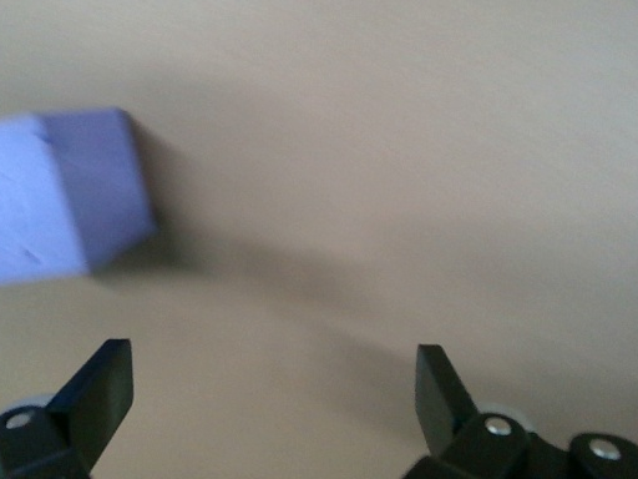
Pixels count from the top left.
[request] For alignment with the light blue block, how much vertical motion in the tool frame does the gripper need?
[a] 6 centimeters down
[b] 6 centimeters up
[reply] [b]
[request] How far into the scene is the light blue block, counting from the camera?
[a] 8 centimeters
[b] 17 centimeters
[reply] [b]
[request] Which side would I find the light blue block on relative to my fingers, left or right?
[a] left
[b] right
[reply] [a]
